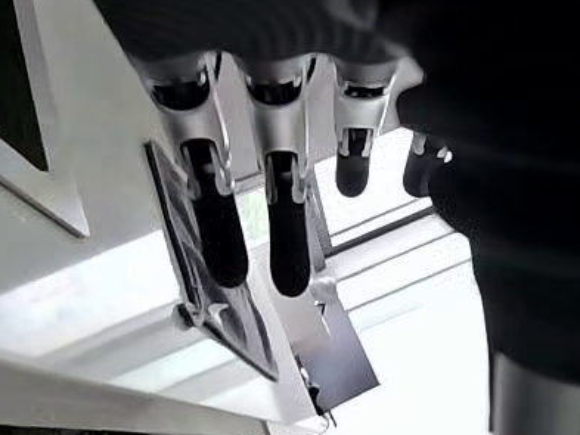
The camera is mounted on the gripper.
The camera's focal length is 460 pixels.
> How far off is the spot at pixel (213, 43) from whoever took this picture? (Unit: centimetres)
Estimated at 8.6cm.
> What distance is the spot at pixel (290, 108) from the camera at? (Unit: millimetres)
137mm.
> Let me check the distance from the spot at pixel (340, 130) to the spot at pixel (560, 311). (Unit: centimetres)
Estimated: 10.7cm.
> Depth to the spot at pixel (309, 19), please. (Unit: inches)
It's 2.9in away.
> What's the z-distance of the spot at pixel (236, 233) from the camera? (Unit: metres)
Its depth is about 0.154m.
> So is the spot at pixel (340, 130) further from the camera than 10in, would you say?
no
